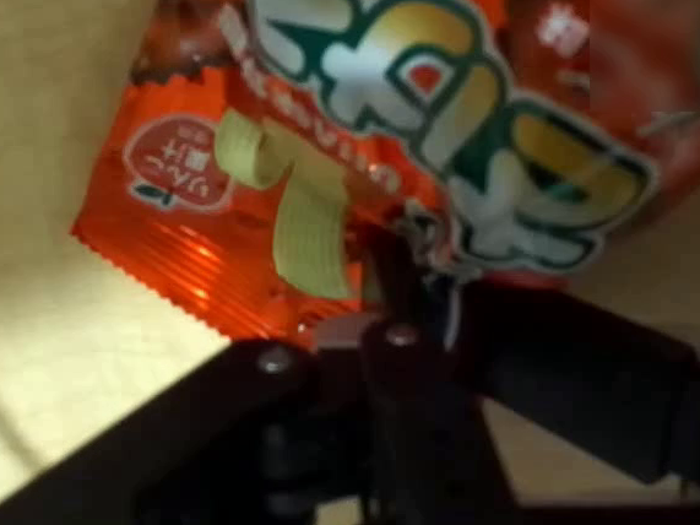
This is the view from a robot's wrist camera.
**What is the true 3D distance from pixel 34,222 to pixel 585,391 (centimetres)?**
13.0 centimeters

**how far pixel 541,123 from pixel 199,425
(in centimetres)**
5.6 centimeters

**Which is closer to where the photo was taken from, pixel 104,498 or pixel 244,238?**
Pixel 104,498

